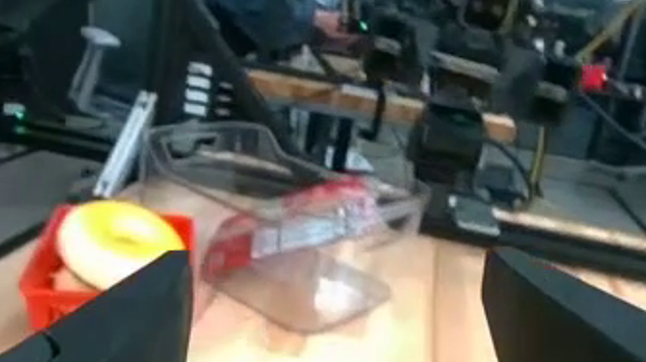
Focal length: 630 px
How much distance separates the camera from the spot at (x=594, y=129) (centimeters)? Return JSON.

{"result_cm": 478.6}

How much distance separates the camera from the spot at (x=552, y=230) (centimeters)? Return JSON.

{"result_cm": 82.2}

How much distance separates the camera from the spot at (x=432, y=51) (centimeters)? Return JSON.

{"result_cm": 56.5}

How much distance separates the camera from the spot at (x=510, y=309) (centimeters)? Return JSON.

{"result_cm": 9.8}

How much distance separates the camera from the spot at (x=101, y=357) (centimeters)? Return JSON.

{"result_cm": 6.6}

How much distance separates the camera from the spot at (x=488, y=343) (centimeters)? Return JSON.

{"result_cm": 53.8}

